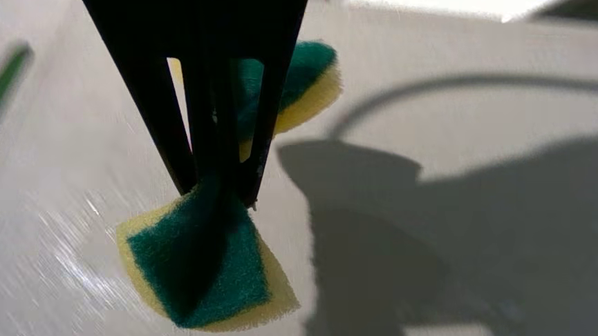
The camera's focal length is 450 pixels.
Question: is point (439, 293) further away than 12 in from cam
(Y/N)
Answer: N

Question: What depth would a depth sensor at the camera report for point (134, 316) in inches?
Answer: 7.4 in

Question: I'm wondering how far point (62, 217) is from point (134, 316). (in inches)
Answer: 2.5 in

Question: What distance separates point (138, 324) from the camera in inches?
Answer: 7.4 in

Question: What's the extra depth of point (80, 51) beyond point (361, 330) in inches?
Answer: 2.8 in

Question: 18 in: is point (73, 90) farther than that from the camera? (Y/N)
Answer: N

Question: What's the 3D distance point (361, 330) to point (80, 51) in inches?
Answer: 8.2 in

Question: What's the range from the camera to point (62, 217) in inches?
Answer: 8.3 in

